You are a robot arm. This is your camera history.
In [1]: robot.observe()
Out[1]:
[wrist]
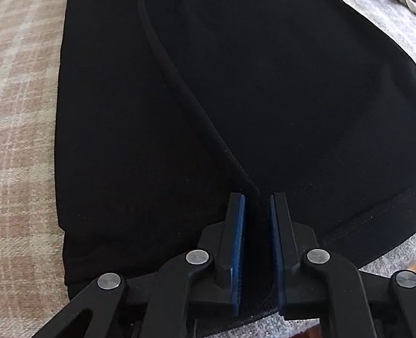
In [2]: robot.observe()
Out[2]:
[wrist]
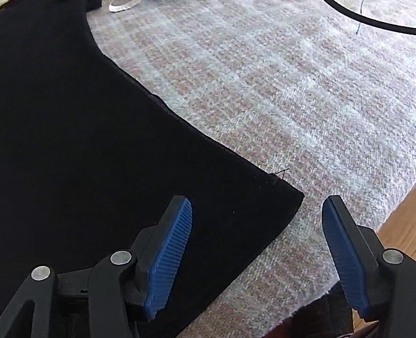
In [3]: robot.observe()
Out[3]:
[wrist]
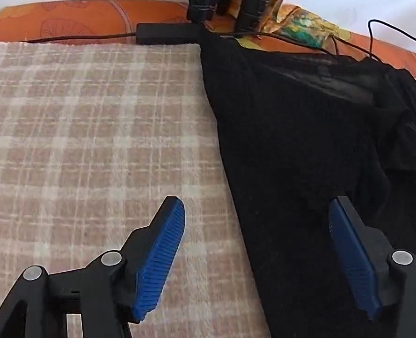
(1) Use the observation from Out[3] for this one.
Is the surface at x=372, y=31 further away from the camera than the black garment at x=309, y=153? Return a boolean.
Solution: true
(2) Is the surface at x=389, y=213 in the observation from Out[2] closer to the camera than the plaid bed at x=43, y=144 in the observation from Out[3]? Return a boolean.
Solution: true
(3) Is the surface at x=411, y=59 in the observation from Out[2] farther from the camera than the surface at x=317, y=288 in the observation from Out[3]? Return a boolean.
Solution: true
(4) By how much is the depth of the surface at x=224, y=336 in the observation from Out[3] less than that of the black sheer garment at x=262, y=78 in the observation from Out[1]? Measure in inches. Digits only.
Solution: 1.5
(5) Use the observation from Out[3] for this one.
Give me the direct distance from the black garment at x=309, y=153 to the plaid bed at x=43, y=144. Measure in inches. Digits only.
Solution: 7.6
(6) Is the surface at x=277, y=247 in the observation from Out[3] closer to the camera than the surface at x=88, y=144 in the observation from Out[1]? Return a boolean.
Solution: false
